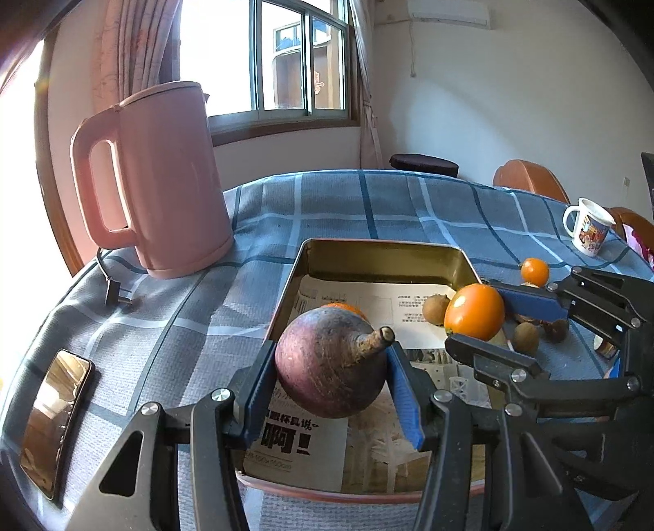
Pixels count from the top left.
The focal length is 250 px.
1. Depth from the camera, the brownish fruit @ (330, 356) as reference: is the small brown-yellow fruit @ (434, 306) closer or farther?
farther
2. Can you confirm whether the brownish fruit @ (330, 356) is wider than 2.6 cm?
yes
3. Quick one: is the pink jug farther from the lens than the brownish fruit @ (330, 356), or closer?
farther
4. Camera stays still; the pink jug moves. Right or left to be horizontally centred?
right
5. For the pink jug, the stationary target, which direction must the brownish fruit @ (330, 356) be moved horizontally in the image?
left
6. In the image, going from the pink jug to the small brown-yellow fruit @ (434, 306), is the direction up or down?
down
